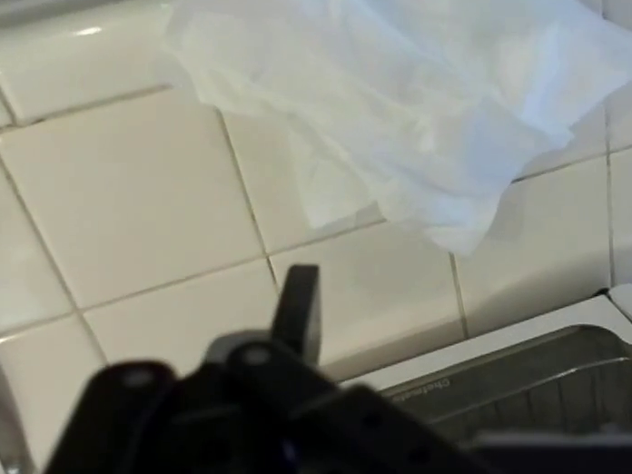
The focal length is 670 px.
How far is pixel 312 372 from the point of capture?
11.3cm

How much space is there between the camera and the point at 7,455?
17.27 inches

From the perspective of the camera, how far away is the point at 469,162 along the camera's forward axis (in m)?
0.334

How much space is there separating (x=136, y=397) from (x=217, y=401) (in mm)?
14

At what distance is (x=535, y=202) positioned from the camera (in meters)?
0.412

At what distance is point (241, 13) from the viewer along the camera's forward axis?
29.3cm

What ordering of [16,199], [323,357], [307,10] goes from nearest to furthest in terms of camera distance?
[307,10]
[16,199]
[323,357]

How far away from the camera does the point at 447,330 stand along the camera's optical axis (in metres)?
0.450

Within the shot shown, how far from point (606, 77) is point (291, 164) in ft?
0.563

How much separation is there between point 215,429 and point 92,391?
0.068 ft

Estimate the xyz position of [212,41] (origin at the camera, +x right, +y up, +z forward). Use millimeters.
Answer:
(-47, 89, 305)

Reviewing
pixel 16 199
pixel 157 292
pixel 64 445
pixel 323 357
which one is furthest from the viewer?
pixel 323 357

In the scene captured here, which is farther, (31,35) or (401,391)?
(401,391)

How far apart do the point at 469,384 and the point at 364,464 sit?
328mm

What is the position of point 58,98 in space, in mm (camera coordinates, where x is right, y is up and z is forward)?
(-127, 69, 343)

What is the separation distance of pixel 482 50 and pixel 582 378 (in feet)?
0.673

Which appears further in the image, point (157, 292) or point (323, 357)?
point (323, 357)

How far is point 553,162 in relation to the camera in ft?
1.315

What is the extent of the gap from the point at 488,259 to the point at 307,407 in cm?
35.1

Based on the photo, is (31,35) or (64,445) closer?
(64,445)

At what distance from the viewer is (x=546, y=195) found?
1.350 ft

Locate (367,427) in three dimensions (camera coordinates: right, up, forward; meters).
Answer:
(0.007, -0.026, 0.090)

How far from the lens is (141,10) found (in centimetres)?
33.1
